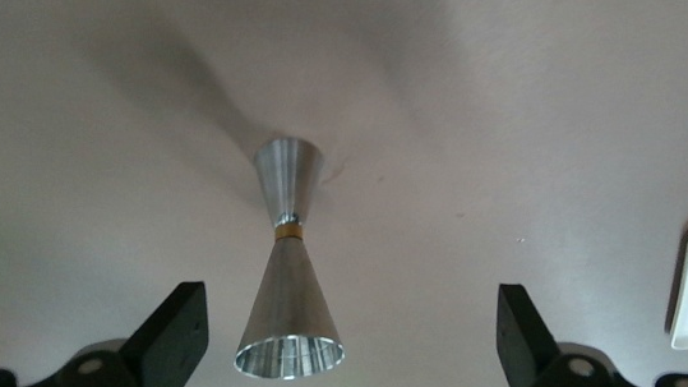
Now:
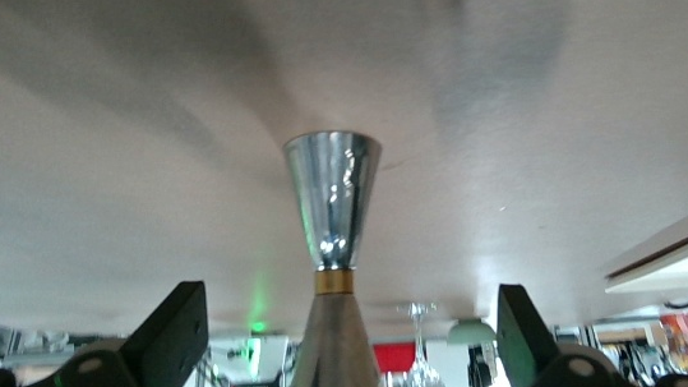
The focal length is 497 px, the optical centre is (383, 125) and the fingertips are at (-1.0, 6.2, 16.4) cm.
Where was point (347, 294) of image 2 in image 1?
[297, 238]
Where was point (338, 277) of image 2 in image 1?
[290, 225]
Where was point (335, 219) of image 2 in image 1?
[287, 189]
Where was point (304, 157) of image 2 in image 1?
[266, 155]
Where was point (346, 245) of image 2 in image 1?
[295, 204]
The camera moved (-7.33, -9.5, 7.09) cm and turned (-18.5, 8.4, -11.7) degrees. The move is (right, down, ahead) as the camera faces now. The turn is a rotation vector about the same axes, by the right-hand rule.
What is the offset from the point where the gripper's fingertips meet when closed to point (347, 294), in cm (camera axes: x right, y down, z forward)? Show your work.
In image 1: (297, 238)
Lens distortion: small
Without the rotation = (297, 238) rotated by (18.5, -8.4, 11.7) degrees = (216, 50)
Disparity in y = 50 - 294 = -244 px
Pixels from centre = 50 - 125 = -75 px
Depth = (focal length · move down - pixels from centre · move ahead) / disparity = (497 · (-9.5) - (-75) · 7.09) / (-244) = (-4721.5 - (-531.75)) / (-244) = -4189.75 / (-244) = 17.2 cm
Right of the camera = (x - centre x) · depth / focal length = (347 - 383) · 17.2 / 497 = -1.2 cm
Down from the camera = (y - centre y) · depth / focal length = (294 - 125) · 17.2 / 497 = 5.8 cm
From the fingertips = (right, down, depth) - fingertips = (-1.2, 5.8, 17.2) - (-1.0, 6.2, 16.4) = (-0.2, -0.4, 0.8) cm
If I closed now, would that point be between the fingertips? maybe
